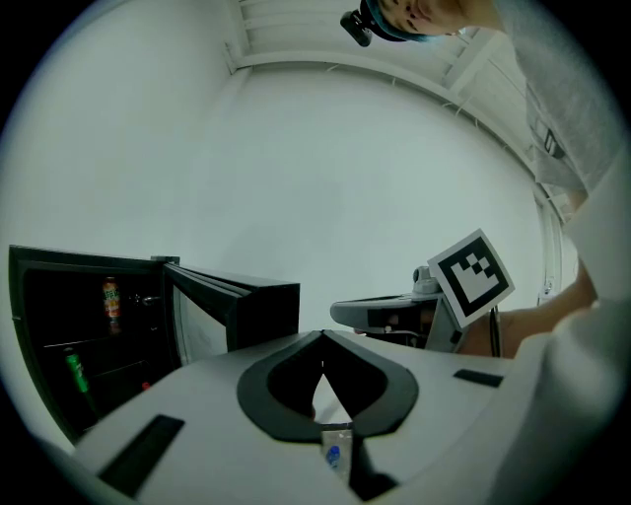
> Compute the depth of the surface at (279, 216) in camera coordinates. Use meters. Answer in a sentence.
In this image, the depth of the surface at (279, 216) is roughly 0.672 meters.
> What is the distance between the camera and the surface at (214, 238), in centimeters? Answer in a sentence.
The surface at (214, 238) appears at a camera distance of 65.5 centimeters.
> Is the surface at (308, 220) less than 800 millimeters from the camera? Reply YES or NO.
YES
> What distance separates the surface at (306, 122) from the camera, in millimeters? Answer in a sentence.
Seen from the camera, the surface at (306, 122) lies at a depth of 697 millimeters.
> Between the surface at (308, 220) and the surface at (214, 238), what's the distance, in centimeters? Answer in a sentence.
The real-world distance between the surface at (308, 220) and the surface at (214, 238) is approximately 47.7 centimeters.
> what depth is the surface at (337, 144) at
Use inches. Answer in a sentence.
The surface at (337, 144) is at a depth of 27.0 inches.
